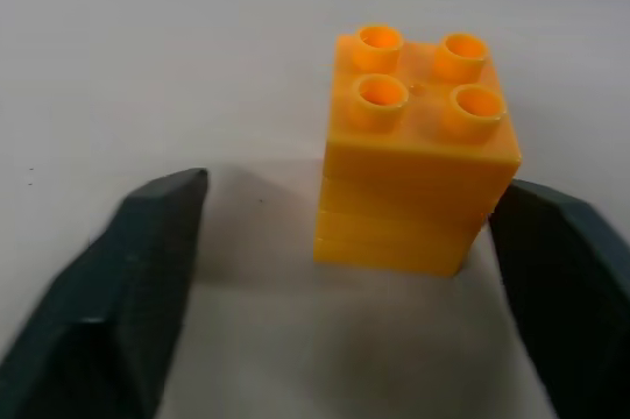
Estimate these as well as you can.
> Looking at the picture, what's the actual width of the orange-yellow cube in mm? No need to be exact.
~31mm
